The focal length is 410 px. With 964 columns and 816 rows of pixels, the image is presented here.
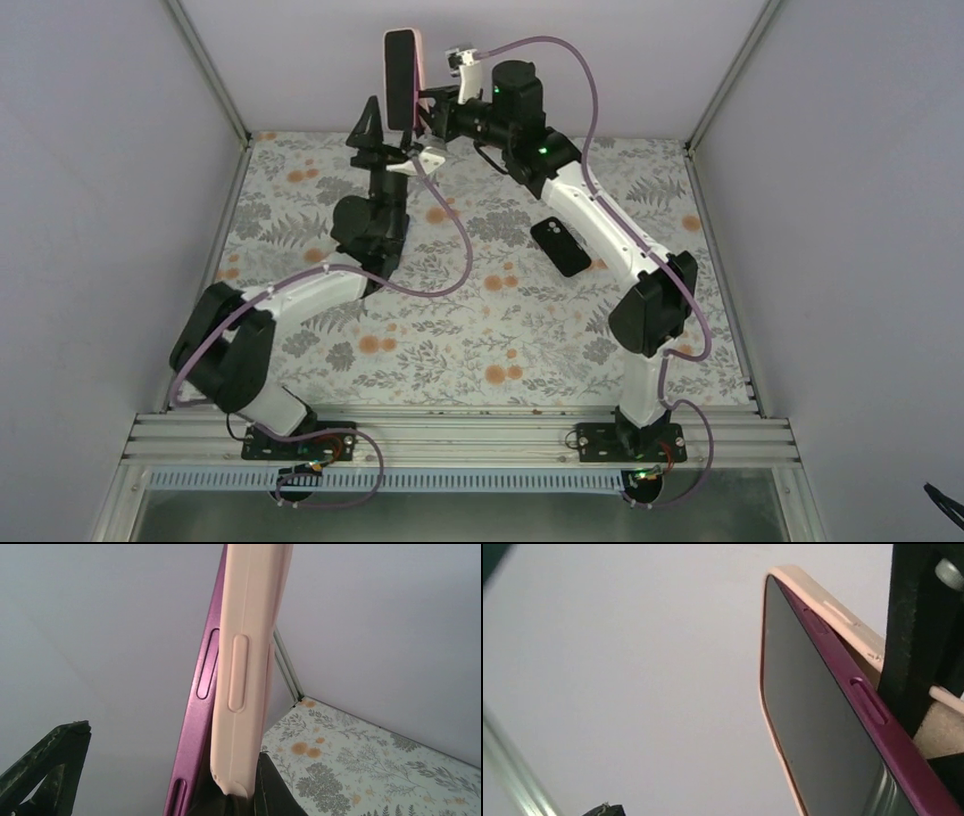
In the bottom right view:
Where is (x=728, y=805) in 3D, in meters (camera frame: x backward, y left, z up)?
(-0.515, -0.007, -0.157)

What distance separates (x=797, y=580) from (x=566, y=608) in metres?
0.544

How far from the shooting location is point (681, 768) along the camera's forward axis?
21.37 inches

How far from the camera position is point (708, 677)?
51.9cm

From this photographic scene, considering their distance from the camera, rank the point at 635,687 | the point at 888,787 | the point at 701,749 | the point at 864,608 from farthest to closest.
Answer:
the point at 635,687, the point at 701,749, the point at 864,608, the point at 888,787

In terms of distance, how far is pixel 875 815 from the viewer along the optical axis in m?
0.092

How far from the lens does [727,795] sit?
0.514 meters

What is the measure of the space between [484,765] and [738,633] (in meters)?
0.442

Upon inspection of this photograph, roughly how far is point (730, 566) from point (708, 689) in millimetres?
152

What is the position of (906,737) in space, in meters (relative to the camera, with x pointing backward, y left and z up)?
(-0.089, -0.042, -0.013)

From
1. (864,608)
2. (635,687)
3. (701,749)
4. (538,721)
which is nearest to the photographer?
(864,608)

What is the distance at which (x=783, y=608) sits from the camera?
0.491 feet

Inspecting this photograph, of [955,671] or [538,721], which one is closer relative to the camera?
[955,671]

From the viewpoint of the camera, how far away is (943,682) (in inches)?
3.85

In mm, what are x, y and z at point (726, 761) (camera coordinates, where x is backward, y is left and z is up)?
(-513, -5, -101)

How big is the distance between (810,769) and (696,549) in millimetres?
432

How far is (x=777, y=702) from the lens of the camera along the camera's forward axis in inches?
6.80

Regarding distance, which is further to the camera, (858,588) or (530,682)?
(530,682)

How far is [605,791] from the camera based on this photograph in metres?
0.604

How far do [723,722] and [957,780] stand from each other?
1.419 feet

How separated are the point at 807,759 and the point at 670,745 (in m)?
0.422

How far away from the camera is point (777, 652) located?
16.4 cm

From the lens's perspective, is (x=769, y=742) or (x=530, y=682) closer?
(x=769, y=742)
